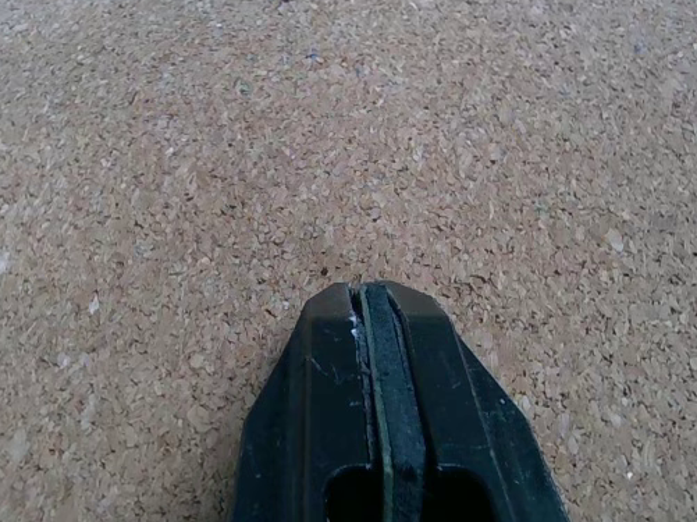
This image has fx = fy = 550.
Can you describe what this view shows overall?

A speckled tan surface that looks like cork fills nearly the whole view. At the bottom, a dark, tapered gripper with its jaws closed together points out over it. No other objects are on the part of the surface that can be seen.

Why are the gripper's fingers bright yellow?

They aren't; they're black.

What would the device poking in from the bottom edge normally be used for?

Gripping and picking things up

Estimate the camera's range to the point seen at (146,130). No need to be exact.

Approximately 5 in.

